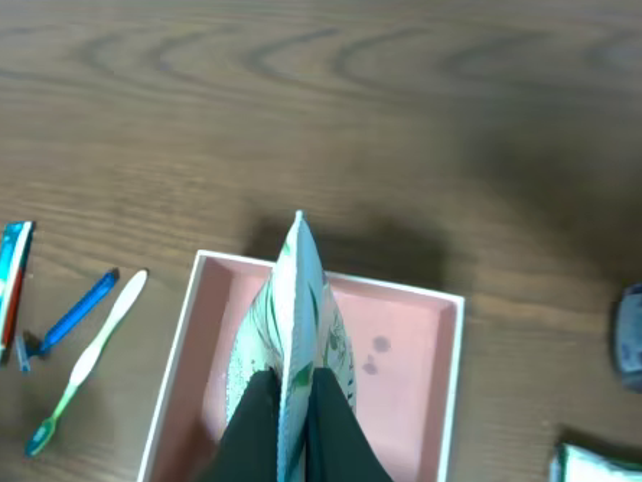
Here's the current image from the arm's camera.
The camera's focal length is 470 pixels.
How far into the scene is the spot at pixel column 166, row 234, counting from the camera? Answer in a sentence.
In camera coordinates, the spot at pixel column 166, row 234 has a depth of 44.3cm.
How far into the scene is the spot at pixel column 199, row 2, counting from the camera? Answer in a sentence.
In camera coordinates, the spot at pixel column 199, row 2 has a depth of 50.6cm.
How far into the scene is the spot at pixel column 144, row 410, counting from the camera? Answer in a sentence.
In camera coordinates, the spot at pixel column 144, row 410 has a depth of 40.4cm.
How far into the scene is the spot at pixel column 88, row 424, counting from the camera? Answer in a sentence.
In camera coordinates, the spot at pixel column 88, row 424 has a depth of 40.5cm.
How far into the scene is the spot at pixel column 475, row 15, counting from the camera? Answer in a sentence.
In camera coordinates, the spot at pixel column 475, row 15 has a depth of 46.9cm.
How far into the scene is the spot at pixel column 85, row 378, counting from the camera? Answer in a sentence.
In camera coordinates, the spot at pixel column 85, row 378 has a depth of 41.5cm.
